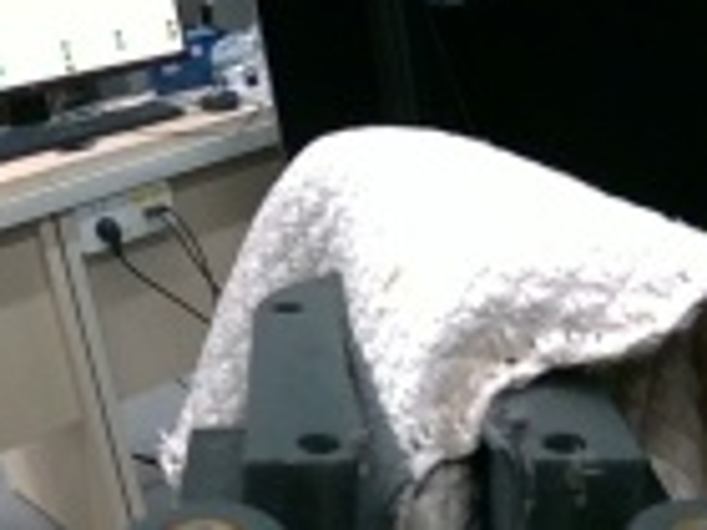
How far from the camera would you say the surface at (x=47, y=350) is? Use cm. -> 175.9 cm
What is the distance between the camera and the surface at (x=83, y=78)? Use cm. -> 205.6 cm
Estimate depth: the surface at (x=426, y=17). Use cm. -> 155.8 cm
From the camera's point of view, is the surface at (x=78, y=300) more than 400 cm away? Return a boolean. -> false
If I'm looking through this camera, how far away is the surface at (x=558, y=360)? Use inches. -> 3.6 in
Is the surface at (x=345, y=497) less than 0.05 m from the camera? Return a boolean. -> false
